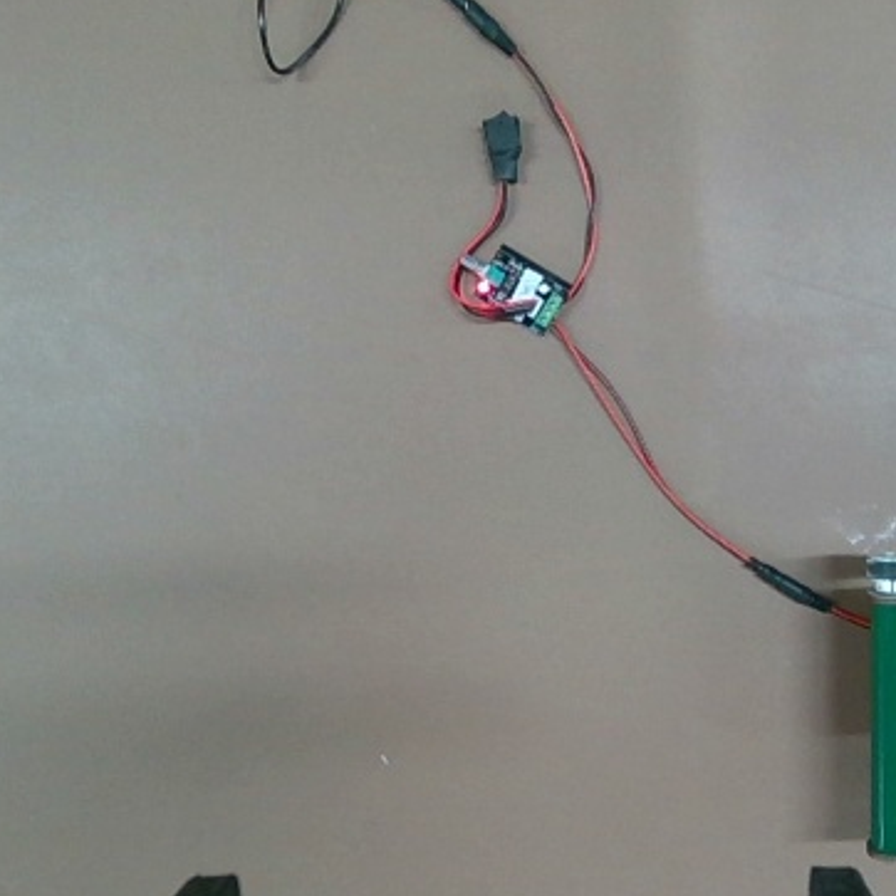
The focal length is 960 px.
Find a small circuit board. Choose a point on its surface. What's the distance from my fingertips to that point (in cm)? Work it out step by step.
Where the fingertips would meet: at (531, 893), depth ≈ 16.4 cm
Small circuit board: at (516, 283), depth ≈ 57.2 cm
Ahead = object depth − fingertip depth = 57.2 − 16.4 = 40.8 cm
Right of the fingertips ≈ -3.5 cm
Down from the fingertips ≈ -21.0 cm
Straight-line distance = √(ahead² + right² + down²) = √(40.8² + (-3.5)² + (-21.0)²) = 46.0 cm
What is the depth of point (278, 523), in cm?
60.0
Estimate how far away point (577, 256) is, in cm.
58.1
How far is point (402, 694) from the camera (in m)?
0.615
